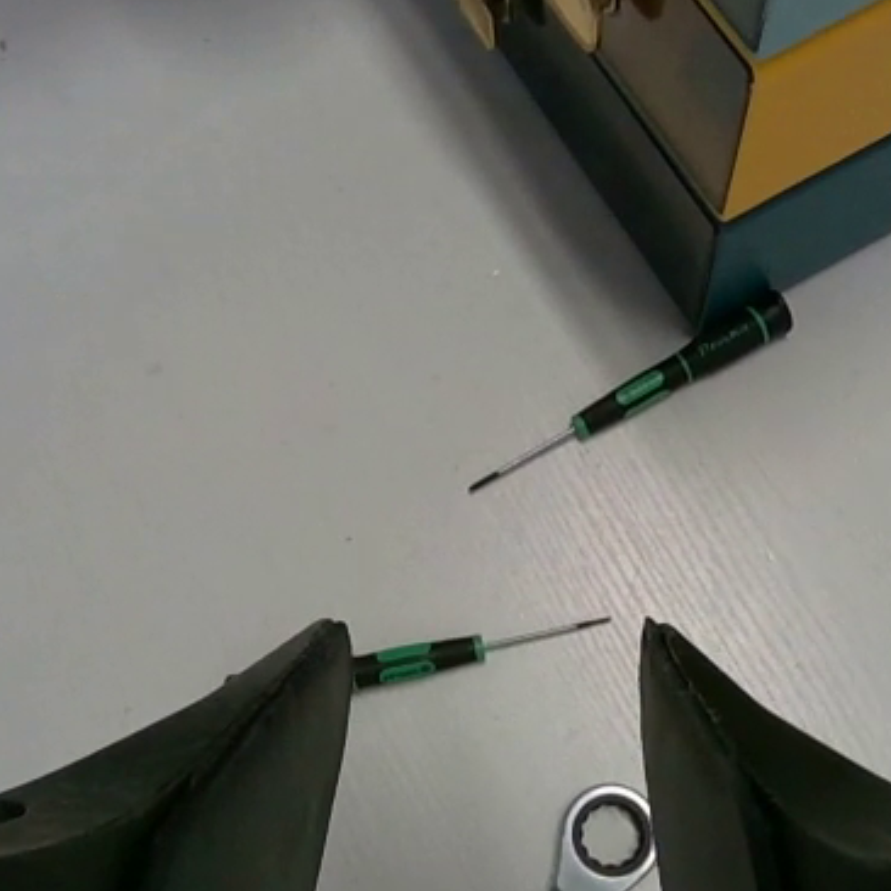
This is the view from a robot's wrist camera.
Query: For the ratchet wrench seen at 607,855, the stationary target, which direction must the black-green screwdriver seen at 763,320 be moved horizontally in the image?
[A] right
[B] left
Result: [B] left
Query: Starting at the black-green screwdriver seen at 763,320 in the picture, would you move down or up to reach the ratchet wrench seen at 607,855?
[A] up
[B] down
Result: [B] down
